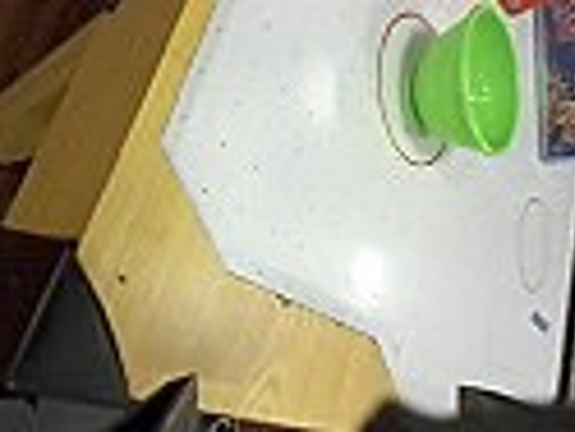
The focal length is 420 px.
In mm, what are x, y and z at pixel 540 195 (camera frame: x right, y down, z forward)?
(352, -29, 615)

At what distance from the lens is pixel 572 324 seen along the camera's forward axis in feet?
2.308

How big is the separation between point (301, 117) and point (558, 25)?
490 mm

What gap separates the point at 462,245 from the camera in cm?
43.3

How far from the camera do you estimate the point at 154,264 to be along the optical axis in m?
0.176

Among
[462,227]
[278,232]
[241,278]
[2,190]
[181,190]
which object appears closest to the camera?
[181,190]

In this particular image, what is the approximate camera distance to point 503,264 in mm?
517

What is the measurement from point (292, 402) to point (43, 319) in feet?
0.479

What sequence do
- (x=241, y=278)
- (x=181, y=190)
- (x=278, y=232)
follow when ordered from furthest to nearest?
(x=278, y=232) → (x=241, y=278) → (x=181, y=190)

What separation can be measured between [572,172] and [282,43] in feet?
2.247

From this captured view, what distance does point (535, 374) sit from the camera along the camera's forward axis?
1.979ft

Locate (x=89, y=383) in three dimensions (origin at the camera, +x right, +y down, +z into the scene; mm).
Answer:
(-76, 65, 155)

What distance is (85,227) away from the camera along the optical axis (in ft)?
0.517

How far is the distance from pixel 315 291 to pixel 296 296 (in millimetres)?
17

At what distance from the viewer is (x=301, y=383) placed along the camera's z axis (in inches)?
9.53

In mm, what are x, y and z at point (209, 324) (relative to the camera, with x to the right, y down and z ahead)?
(-37, 52, 197)

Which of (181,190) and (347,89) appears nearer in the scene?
(181,190)

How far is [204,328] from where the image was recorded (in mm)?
194

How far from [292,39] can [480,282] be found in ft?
1.129

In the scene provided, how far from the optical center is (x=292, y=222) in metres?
0.254

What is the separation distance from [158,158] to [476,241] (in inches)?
15.03

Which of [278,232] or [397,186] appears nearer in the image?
[278,232]

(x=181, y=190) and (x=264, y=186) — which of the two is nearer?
(x=181, y=190)
